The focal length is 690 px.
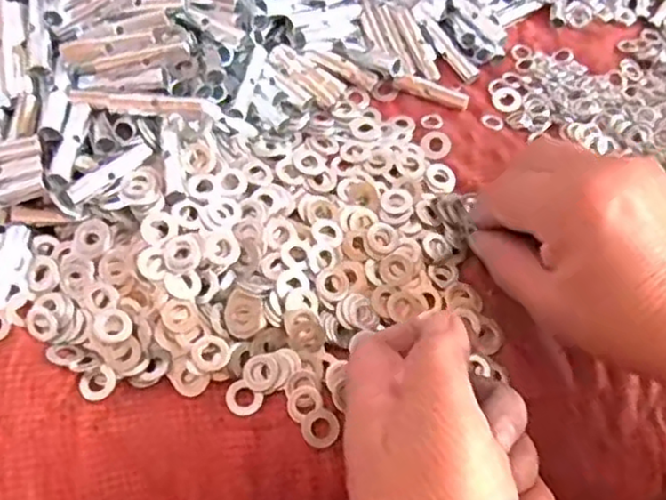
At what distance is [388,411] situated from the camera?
9.21 inches

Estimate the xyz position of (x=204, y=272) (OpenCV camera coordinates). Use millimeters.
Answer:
(-57, 10, 305)

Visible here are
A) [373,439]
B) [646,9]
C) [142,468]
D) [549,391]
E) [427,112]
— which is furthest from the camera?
[646,9]

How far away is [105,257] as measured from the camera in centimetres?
30.5

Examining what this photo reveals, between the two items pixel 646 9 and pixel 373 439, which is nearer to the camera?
pixel 373 439

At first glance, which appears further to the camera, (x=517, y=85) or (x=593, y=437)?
(x=517, y=85)

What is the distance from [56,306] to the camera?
0.302 metres

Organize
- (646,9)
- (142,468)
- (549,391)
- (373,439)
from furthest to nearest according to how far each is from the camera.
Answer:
(646,9) → (549,391) → (142,468) → (373,439)

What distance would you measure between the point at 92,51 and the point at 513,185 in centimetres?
20.1

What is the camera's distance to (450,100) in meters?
0.380

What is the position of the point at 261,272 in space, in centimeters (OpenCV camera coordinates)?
(-3.2, 1.0, 31.2)

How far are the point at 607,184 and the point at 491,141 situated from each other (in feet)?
0.370

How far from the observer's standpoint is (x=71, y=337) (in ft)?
0.987

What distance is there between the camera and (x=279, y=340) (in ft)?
1.005

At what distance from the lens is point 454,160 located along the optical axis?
0.360m

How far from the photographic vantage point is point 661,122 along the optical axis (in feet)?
1.164

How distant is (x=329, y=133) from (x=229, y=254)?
95 millimetres

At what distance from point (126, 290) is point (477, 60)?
9.05 inches

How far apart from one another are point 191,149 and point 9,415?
0.468ft

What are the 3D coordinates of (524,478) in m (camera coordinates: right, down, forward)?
(0.068, 0.081, 0.244)

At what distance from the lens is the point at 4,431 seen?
0.280m

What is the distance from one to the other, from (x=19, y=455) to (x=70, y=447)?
20mm

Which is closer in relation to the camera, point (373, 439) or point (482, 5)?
point (373, 439)
